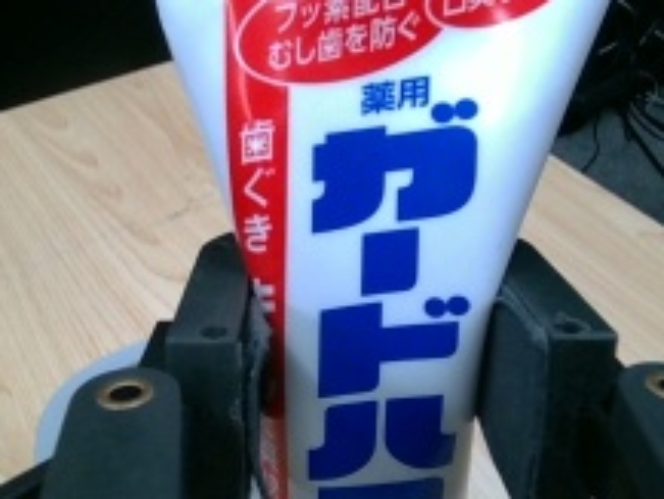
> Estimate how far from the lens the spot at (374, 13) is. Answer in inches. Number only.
2.6
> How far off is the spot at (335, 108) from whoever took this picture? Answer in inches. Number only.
2.8
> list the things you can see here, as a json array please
["tube with japanese writing", "black gripper jaws", "wood-look tabletop", "round grey object", "dark cables"]
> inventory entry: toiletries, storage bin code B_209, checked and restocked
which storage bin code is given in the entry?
B_209
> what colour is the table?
light wood brown
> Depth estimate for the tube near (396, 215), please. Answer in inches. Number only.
3.0
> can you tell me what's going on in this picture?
a black gripper is holding a white tube with blue and red japanese print above a light wood-look surface.
